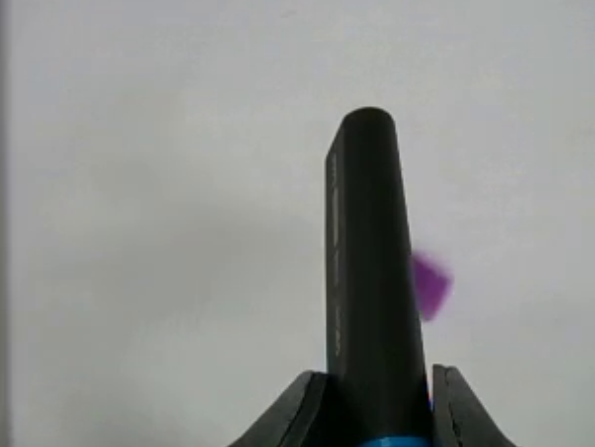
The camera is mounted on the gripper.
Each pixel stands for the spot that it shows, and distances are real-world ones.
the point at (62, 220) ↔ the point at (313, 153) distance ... 30.9 cm.
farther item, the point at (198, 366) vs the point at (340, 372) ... The point at (198, 366).
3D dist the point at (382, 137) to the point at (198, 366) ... 40.2 cm.
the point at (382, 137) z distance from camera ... 17.0 cm.
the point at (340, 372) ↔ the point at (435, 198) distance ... 26.5 cm.
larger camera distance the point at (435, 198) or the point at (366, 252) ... The point at (435, 198).
